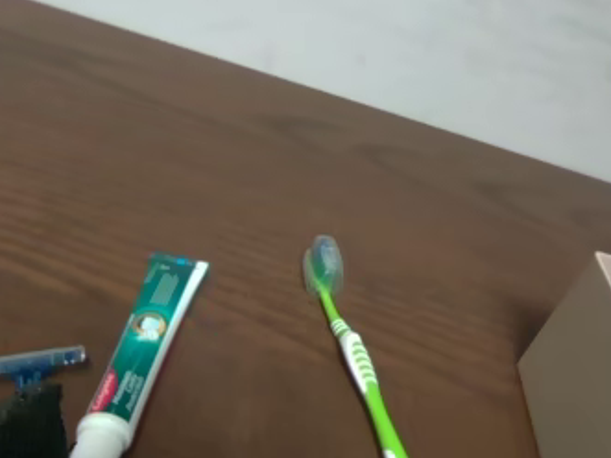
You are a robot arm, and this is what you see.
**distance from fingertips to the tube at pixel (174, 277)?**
0.247 m.

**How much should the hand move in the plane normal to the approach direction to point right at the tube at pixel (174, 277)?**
Left: 0.090 m, then down: 0.110 m.

